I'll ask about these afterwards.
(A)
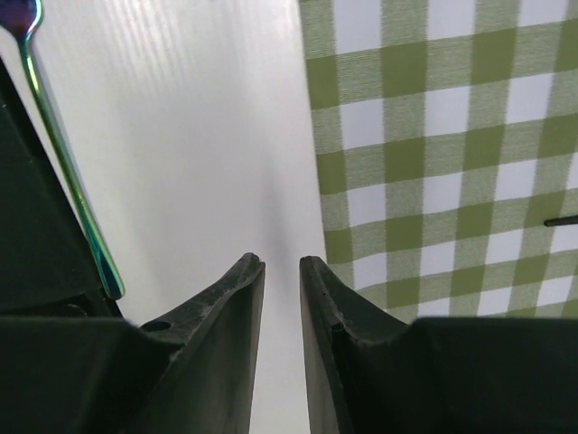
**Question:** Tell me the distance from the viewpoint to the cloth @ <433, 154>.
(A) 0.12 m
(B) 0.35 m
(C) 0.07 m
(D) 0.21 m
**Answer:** D

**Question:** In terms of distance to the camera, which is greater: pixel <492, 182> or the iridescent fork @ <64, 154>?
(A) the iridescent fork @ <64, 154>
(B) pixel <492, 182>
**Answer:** B

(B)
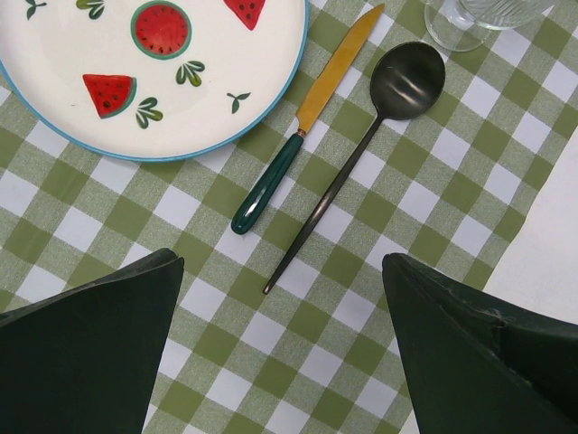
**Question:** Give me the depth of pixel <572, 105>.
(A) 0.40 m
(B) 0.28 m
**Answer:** B

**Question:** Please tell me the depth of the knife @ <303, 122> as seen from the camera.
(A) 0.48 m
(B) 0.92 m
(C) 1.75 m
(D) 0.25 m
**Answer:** D

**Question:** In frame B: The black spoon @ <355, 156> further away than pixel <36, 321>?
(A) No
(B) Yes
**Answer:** B

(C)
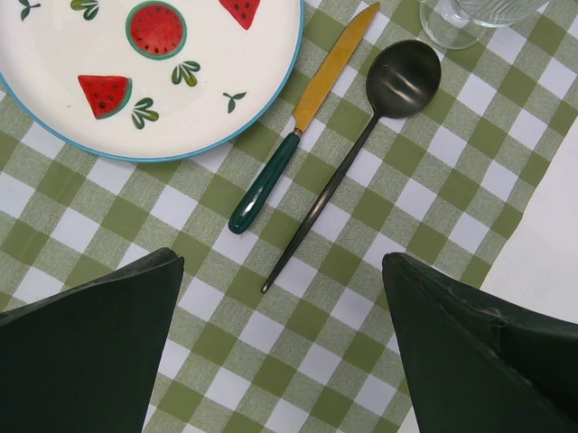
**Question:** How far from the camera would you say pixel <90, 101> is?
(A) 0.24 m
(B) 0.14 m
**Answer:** A

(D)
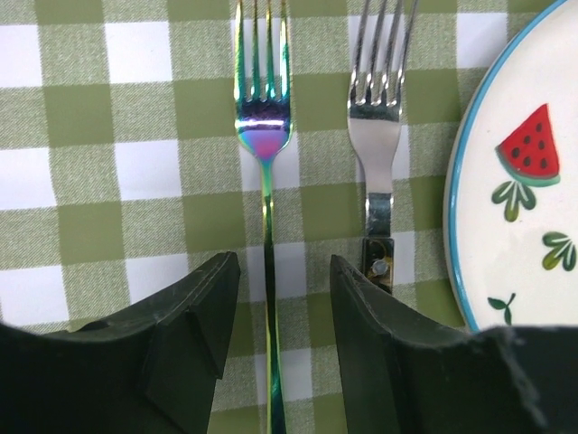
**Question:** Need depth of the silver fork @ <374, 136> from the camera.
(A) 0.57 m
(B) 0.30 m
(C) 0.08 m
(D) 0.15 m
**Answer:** D

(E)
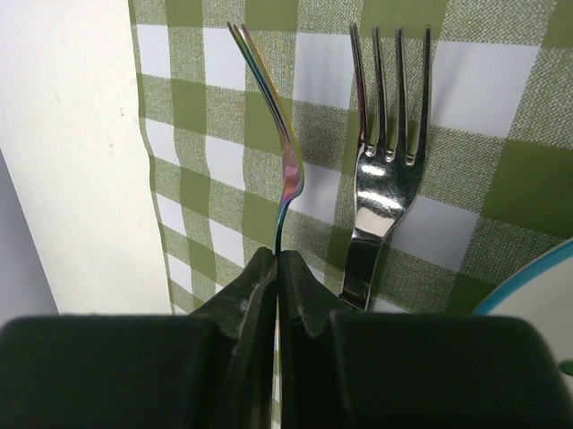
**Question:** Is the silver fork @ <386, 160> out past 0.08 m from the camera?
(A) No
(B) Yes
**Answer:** B

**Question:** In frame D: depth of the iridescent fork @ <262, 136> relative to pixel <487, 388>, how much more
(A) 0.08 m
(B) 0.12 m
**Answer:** B

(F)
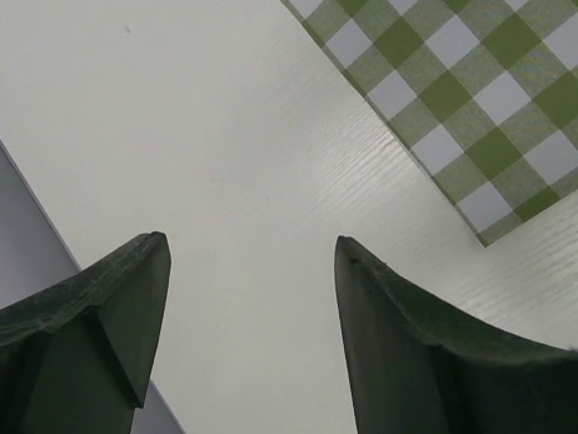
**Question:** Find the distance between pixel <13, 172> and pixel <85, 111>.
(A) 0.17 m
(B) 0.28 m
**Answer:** A

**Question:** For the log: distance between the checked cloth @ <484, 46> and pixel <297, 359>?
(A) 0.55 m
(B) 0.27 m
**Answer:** B

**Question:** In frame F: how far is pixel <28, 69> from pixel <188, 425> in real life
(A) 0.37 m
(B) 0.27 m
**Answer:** A

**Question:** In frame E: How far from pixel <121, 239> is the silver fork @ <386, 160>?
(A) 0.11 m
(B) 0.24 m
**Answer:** B

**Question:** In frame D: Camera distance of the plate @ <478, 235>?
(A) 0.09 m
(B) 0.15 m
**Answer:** B

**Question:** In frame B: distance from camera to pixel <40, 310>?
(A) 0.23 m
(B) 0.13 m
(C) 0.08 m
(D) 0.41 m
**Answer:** C

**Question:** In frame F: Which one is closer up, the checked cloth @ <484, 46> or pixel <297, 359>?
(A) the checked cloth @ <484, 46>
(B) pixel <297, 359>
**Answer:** A

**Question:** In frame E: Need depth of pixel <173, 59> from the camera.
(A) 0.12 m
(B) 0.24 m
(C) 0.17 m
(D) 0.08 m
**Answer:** C

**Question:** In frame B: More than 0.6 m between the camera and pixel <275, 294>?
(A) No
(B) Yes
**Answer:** A

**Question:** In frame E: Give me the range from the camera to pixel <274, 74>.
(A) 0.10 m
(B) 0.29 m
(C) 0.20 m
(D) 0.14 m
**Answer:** D

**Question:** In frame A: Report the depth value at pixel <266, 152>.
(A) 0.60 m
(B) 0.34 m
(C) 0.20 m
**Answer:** C

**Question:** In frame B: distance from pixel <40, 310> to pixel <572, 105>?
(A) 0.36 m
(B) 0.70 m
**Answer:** A

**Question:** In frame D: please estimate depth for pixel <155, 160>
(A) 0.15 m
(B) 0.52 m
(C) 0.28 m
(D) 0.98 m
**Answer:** A

